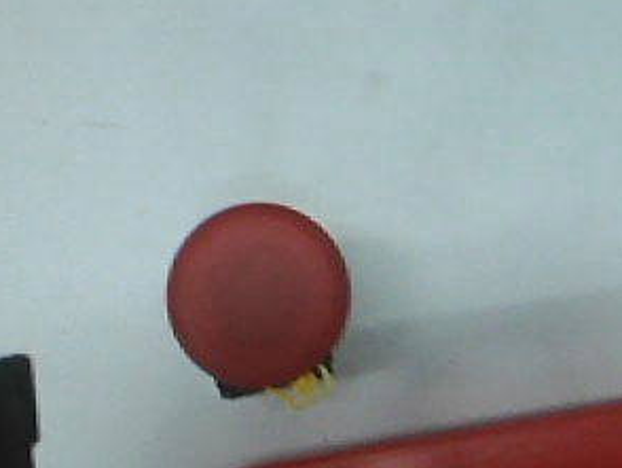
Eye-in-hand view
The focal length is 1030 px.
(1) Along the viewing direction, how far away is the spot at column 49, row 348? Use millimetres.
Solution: Roughly 300mm from the viewpoint.
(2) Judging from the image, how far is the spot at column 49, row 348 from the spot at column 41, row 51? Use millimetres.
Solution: Around 89mm, point to point.
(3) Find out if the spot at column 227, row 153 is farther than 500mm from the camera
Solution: No
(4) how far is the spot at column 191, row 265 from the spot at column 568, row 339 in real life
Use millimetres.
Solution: Roughly 128mm.
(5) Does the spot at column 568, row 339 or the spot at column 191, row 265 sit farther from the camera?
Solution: It would be the spot at column 568, row 339.
